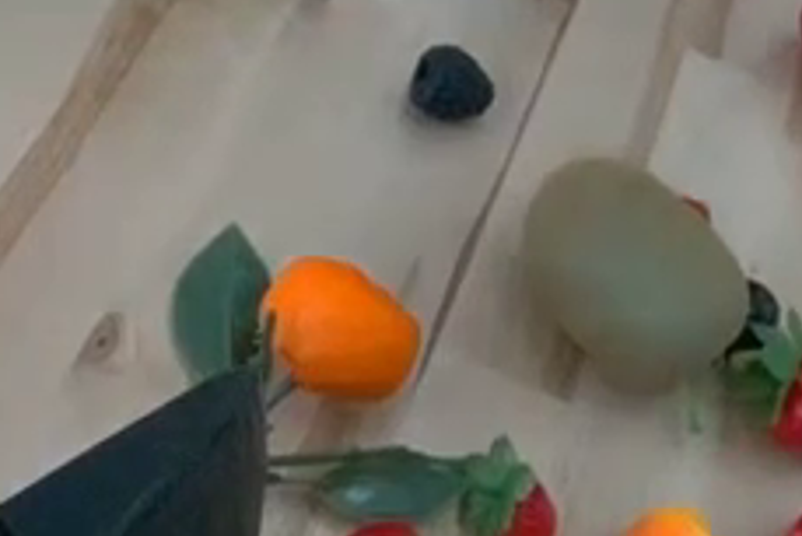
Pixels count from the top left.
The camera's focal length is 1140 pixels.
- The green fruit at (x=635, y=282) — how wide is it in reality?
A) 7.0 cm B) 3.7 cm
- A
- How wide does the hand have to open to take the orange fruit at (x=348, y=334)?
A) 4.2 cm B) 16.1 cm C) 8.3 cm D) 2.2 cm
- A
